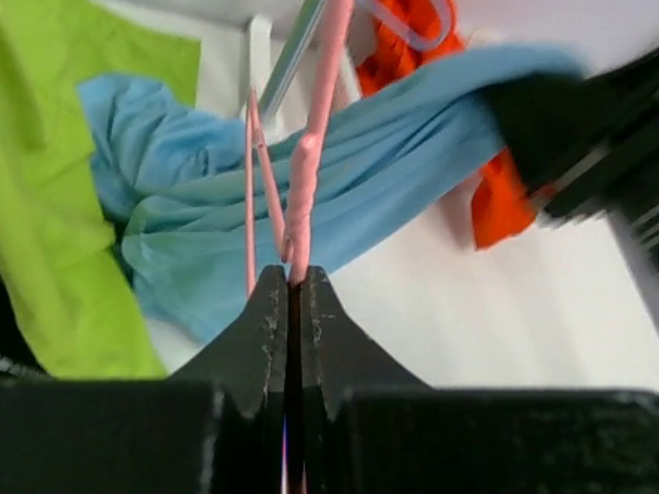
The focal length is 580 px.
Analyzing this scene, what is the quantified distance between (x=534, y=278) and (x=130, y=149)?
0.56m

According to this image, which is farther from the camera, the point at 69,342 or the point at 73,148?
the point at 73,148

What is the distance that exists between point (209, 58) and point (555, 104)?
22.23 inches

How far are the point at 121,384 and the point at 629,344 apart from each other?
927 millimetres

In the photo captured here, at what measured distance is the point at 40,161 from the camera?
0.42 metres

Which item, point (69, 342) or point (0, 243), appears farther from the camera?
point (69, 342)

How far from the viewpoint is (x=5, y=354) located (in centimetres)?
43.1

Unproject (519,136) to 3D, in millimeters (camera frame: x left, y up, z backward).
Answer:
(-88, 51, -269)

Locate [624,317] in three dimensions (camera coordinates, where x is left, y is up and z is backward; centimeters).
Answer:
(-42.7, -10.3, -86.4)

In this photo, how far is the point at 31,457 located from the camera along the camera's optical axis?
1.22 inches

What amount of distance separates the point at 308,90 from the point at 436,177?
0.49 metres

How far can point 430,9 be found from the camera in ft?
2.35

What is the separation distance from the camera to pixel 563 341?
779 millimetres

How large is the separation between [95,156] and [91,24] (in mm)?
218

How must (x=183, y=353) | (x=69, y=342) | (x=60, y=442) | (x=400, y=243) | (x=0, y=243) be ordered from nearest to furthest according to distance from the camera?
(x=60, y=442)
(x=0, y=243)
(x=69, y=342)
(x=183, y=353)
(x=400, y=243)

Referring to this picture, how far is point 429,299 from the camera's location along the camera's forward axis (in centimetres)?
70.1

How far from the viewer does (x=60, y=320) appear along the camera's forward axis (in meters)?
0.35

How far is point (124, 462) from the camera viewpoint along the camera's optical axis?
3.1 cm

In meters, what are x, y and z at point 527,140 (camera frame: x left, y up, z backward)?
(-0.090, 0.048, -0.266)

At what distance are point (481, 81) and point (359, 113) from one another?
0.227ft

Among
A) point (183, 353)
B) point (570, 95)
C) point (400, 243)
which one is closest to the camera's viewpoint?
point (570, 95)

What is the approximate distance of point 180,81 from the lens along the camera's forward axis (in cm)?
67.7

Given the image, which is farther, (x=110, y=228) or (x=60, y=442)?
(x=110, y=228)
